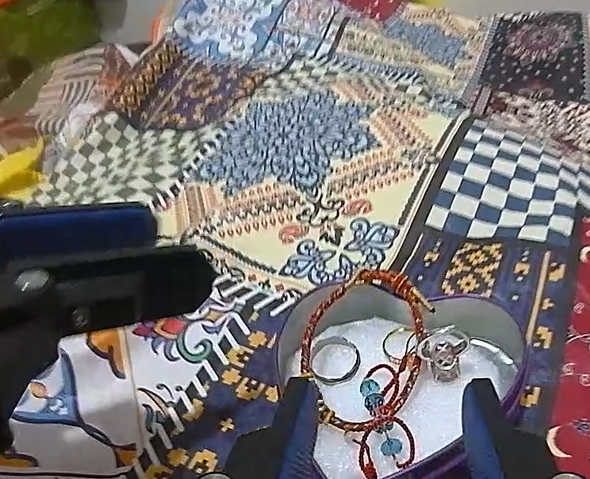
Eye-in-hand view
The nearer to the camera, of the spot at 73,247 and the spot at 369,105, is the spot at 73,247.
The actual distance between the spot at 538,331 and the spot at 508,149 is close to 0.155 m.
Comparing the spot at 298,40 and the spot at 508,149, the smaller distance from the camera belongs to the spot at 508,149.
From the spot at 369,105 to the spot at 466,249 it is 0.156 m.
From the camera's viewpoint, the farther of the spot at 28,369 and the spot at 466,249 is the spot at 466,249.
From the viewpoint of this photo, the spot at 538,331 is 0.202 m away.
